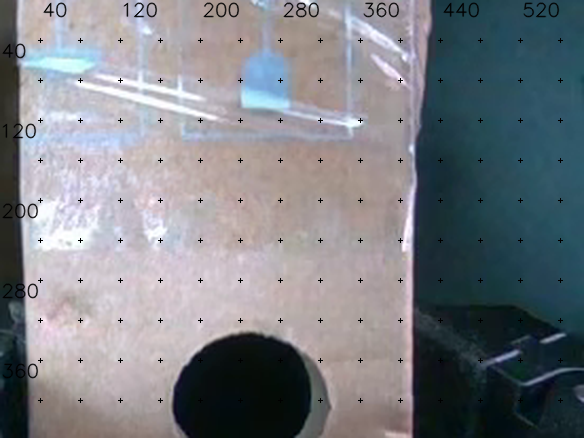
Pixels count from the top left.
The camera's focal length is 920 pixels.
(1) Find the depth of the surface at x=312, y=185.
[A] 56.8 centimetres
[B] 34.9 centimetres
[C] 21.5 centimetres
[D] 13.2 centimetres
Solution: [D]
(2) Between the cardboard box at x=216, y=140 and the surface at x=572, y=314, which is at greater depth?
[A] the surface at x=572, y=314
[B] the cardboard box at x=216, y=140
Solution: [A]
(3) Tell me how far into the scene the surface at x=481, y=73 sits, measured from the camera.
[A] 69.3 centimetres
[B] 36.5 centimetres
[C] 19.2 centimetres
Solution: [B]
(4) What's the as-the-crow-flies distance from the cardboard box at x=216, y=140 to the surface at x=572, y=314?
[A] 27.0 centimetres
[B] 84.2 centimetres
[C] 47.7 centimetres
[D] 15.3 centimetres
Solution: [A]
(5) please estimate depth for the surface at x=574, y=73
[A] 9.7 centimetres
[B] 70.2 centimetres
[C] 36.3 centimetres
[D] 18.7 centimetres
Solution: [C]
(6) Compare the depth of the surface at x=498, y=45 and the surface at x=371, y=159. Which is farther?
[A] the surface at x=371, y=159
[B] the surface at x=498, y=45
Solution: [B]
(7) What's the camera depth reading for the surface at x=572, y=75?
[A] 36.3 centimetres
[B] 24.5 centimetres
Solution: [A]
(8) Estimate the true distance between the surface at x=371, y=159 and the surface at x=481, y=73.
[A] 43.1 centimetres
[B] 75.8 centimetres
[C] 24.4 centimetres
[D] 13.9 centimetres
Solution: [C]
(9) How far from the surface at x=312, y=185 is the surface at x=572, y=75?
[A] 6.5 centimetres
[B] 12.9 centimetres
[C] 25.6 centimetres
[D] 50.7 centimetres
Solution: [C]
